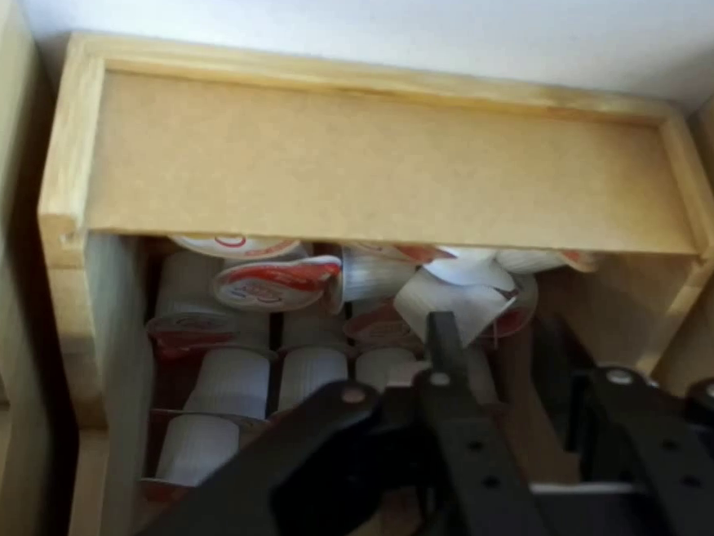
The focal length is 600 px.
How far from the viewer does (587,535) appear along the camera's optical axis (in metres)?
0.08

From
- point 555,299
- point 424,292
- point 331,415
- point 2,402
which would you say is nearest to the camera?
point 331,415

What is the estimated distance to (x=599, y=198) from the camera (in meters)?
0.16

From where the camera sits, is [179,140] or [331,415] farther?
[179,140]

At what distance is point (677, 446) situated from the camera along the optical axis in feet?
0.31

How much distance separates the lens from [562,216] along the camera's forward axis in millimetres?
151

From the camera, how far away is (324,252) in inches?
7.66

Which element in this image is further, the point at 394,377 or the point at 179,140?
the point at 394,377

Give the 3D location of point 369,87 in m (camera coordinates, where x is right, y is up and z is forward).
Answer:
(0.003, 0.047, 0.155)

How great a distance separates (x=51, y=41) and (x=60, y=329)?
0.222 feet

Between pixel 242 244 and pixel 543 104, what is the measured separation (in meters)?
0.09

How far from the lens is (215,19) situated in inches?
5.69

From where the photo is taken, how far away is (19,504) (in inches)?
5.57

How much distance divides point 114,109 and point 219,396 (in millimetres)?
127

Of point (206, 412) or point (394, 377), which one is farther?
point (394, 377)

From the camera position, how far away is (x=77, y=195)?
0.12 m

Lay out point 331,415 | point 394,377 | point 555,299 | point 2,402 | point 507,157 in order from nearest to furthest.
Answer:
point 331,415 < point 2,402 < point 507,157 < point 555,299 < point 394,377

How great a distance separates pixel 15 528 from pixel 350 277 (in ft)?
0.35

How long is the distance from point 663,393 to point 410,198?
0.232 feet

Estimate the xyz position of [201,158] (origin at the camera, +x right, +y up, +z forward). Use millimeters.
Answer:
(-35, 25, 138)

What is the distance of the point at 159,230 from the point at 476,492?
0.274 ft

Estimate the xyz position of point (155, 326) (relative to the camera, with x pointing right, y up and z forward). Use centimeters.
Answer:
(-7.2, -2.1, 22.0)

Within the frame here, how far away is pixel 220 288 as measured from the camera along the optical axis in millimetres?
190
